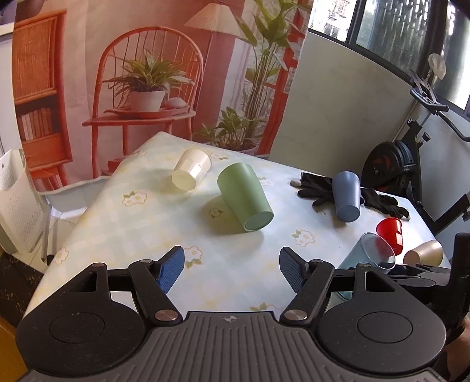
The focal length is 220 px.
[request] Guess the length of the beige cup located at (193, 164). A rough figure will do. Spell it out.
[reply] Eighty millimetres
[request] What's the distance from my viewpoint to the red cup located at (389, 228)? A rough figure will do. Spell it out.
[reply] Three hundred fifty-four millimetres
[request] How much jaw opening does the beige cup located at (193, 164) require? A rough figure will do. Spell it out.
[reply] Fifty-two millimetres
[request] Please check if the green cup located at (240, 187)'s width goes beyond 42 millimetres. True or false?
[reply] True
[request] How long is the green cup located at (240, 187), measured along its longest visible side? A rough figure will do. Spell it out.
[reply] One hundred thirteen millimetres
